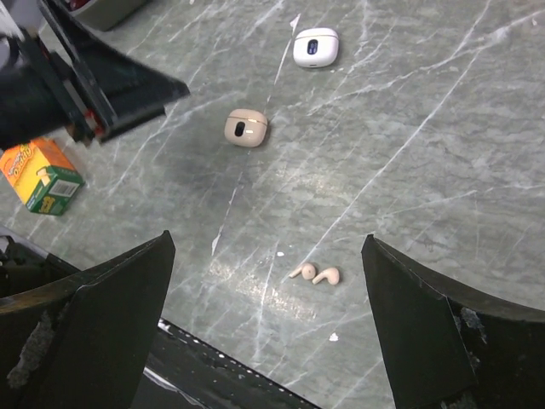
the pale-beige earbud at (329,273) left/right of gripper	right
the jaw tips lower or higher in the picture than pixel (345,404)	higher
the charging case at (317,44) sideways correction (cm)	4.8 to the right
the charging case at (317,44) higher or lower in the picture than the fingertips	higher
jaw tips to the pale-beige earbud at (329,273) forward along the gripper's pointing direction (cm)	9.0
